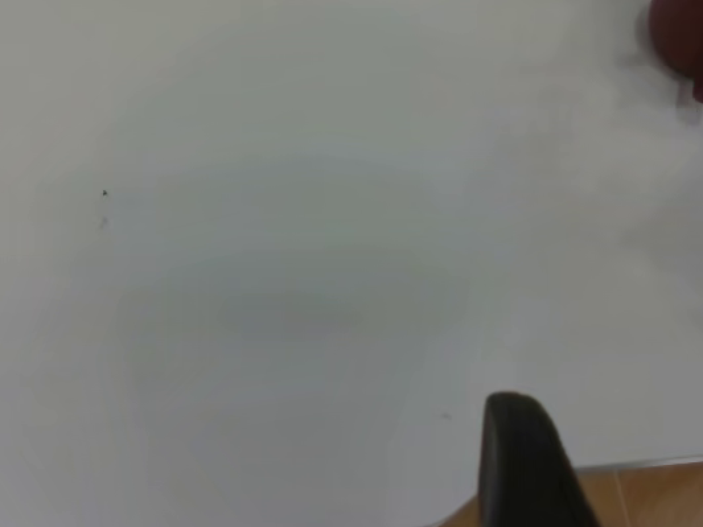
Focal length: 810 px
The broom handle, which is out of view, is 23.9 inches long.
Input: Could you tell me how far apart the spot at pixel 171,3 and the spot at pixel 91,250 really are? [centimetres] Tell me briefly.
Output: It's about 21.0 cm.
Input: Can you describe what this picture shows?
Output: A dark gripper finger reaches in from the bottom over a pale, mostly empty surface, with part of a dark red object at the top right and a brown area at the bottom right.
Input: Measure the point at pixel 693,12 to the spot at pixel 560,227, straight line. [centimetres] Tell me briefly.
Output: Just about 16.8 cm.
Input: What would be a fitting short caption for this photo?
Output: Gripper above a mostly bare pale surface
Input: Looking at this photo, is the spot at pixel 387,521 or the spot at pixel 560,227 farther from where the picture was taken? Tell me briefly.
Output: That's the spot at pixel 560,227.
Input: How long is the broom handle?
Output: 23.9 inches
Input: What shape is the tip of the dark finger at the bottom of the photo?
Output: The tip is rounded.
